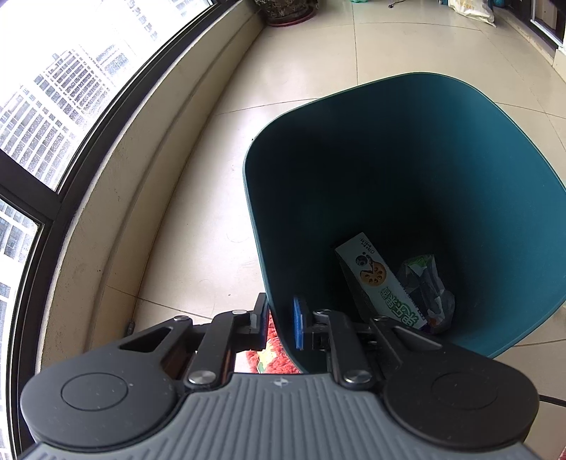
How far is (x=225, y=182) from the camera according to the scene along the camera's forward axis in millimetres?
597

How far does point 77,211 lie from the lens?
42.2cm

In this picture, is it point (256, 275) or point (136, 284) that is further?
point (136, 284)

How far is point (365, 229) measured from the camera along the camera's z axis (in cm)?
38.2

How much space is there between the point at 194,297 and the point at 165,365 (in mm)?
466

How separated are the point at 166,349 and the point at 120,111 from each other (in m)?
0.650

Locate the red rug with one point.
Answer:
[269, 354]

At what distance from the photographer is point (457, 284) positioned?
1.022 feet

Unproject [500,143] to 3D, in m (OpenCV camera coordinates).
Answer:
(0.183, -0.080, 0.159)

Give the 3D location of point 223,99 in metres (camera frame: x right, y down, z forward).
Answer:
(-0.198, -0.448, 0.770)

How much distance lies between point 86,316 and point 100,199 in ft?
0.810

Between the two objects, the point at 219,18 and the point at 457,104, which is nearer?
the point at 457,104

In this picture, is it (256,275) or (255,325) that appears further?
(256,275)

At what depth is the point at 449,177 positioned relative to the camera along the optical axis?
0.251 metres

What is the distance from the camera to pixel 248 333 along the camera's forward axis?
0.101 meters

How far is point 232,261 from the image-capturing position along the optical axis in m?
0.501

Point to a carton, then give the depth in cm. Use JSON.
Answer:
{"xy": [379, 280], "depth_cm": 35.6}

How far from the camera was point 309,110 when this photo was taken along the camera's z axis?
20.4 centimetres

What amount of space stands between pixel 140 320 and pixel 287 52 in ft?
3.162
